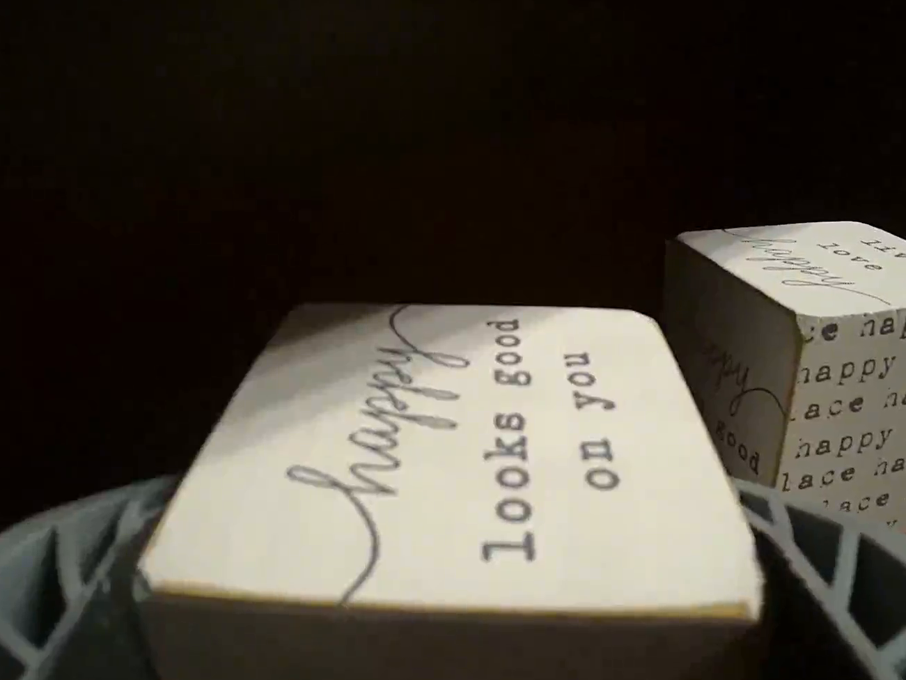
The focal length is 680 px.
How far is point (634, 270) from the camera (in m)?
0.49
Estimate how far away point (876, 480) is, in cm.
17.9
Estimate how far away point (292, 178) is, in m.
0.31
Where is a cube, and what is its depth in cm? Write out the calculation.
Position in the image: (451, 570)
Endpoints: (140, 589), (760, 600)
Size in pixels = √((760 − 140)² + (600 − 589)²) = 620 px
Physical size ≈ 7.5 cm
Distance from the camera = focal length × physical size / size in pixels = 680 × 7.5 / 620 = 8.2 cm
